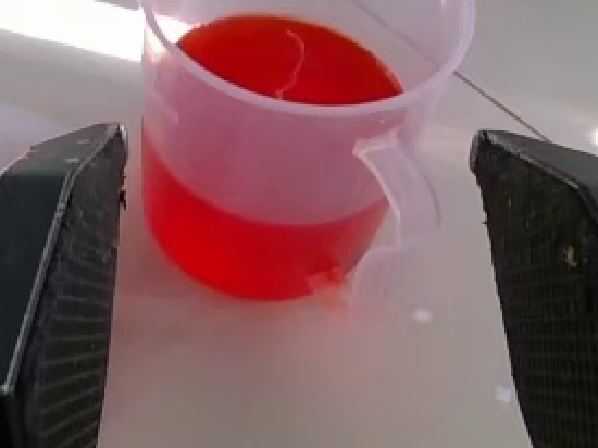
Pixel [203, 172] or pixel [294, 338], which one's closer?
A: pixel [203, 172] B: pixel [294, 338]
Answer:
A
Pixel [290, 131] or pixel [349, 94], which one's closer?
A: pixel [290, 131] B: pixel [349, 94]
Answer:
A
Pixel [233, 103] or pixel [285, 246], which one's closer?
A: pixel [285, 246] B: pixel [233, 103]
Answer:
B
